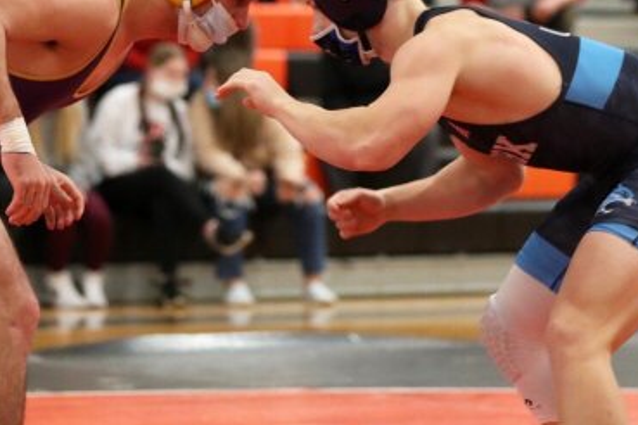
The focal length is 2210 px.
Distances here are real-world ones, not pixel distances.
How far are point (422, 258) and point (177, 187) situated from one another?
1700mm

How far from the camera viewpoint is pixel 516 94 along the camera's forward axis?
430 centimetres

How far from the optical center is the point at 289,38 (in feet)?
42.9

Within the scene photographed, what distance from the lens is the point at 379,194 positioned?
467 centimetres

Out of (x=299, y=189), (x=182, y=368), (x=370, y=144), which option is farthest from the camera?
(x=299, y=189)

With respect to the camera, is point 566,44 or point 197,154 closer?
point 566,44

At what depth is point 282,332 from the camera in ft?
30.8

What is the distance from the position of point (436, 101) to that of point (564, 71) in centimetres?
35

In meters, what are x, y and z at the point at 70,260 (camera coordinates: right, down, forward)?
(-1.26, 0.24, 11.19)

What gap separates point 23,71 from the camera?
468 centimetres

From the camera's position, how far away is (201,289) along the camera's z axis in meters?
11.4

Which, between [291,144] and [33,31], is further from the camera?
[291,144]

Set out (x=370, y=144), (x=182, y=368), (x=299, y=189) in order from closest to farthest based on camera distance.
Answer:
(x=370, y=144), (x=182, y=368), (x=299, y=189)

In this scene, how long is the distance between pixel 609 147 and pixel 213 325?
5678 mm

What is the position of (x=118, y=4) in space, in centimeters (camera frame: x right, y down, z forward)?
(-43, -44, 470)

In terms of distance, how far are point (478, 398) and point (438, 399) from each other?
0.45 feet

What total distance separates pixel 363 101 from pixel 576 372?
778cm

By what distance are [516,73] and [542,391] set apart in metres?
0.75

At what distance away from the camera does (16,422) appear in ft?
14.7

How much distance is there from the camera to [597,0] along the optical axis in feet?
49.5

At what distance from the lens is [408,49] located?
4229 millimetres

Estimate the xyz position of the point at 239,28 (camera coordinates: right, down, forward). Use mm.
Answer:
(-174, -404, 4847)

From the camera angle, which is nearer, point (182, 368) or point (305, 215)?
point (182, 368)
